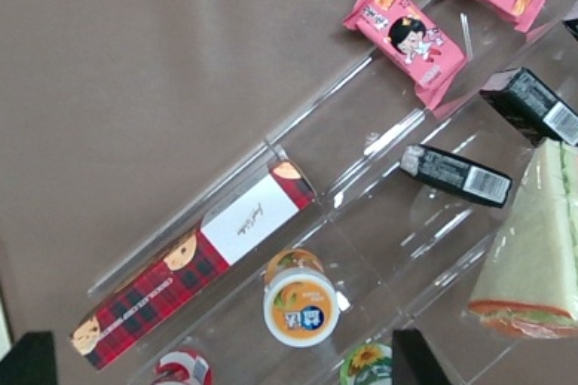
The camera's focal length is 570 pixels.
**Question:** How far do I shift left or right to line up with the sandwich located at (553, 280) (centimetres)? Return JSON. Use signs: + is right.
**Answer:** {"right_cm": 18.3}

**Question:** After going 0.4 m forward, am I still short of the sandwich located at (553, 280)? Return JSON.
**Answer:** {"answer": false}

